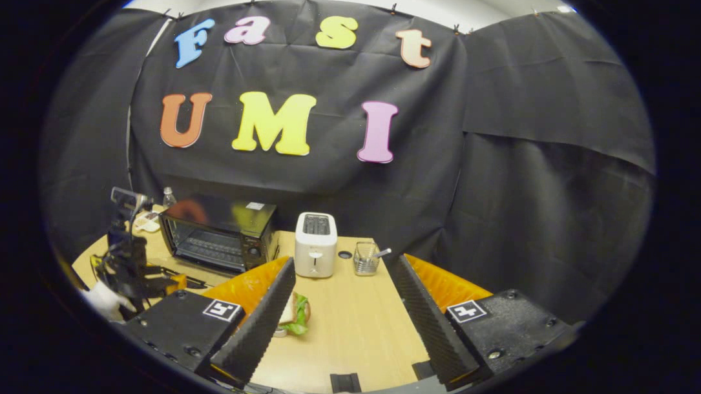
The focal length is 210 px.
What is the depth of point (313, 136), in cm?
85.8
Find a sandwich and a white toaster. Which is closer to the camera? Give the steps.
Sandwich: at (294, 320), depth: about 37.6 cm
White toaster: at (316, 234), depth: about 57.2 cm
Comparison: 37.6 < 57.2
Closer: sandwich
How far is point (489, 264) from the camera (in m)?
0.603
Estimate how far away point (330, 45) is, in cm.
77.3
